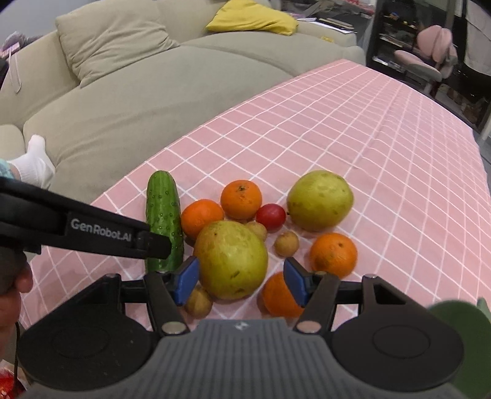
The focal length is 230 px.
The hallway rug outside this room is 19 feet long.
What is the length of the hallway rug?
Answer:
The hallway rug is 19 feet long.
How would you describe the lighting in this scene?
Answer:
Bright and fairly even
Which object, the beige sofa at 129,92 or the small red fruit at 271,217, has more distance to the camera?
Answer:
the beige sofa
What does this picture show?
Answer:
A black gripper reaches over a table with a pink checked cloth, where assorted fruits and a cucumber are gathered, with a sofa behind.
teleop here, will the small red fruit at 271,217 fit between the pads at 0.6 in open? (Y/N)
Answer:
N
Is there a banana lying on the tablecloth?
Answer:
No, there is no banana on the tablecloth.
